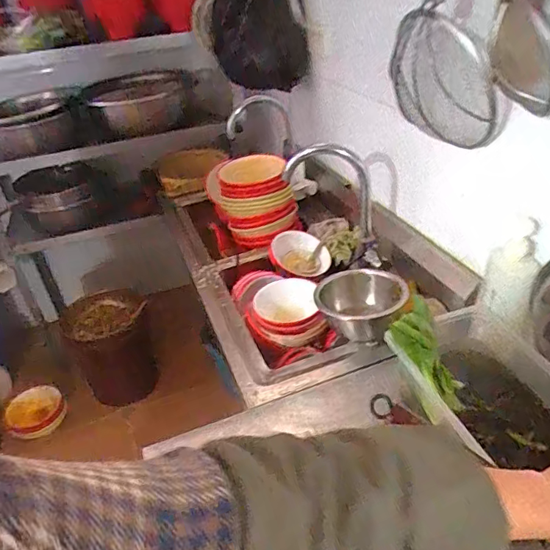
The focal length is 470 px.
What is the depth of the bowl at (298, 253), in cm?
125.7
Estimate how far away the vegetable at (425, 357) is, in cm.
77.5
